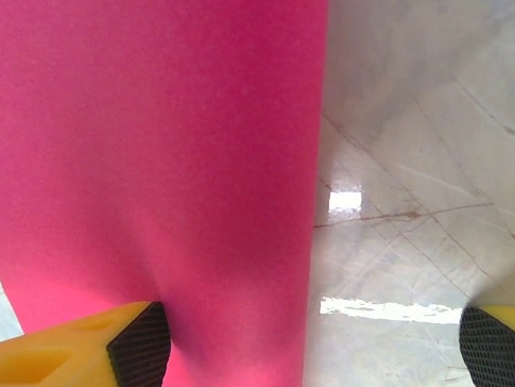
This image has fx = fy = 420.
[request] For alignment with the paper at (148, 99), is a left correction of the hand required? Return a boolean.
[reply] True
